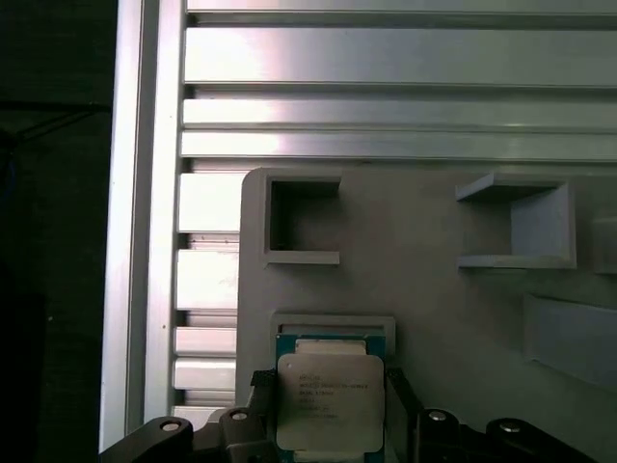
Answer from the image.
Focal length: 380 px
Between the grey plastic tray located at (x=434, y=318) and the cpu located at (x=329, y=402), how far is it? Give it in centimeters. Leave out the unit. Answer: 7.0
The cpu located at (x=329, y=402) — depth? Give it in centimeters. Leave out the unit. Answer: 15.0
Work out how far the surface at (x=324, y=445) is from the camera's viewpoint. Give it in centimeters. Leave out the unit. Answer: 14.9
camera-to-grey plastic tray located at (x=434, y=318) minus camera-to-surface at (x=598, y=312)? Give it in centimeters. Leave out the unit. Answer: 4.6
depth from camera for the surface at (x=158, y=436)
Give it in centimeters. Leave out the unit. Answer: 9.8
Which is the more distant of the surface at (x=91, y=22) and the surface at (x=420, y=313)? Answer: surface at (x=91, y=22)
Tell me the distance between the surface at (x=289, y=254) and the surface at (x=158, y=436). Give it in centimeters. Leave out the unit. Answer: 7.7
